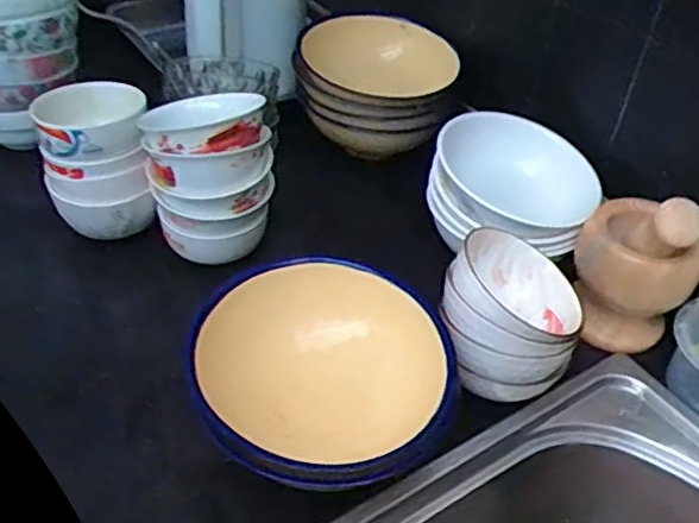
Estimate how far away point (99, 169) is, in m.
0.665
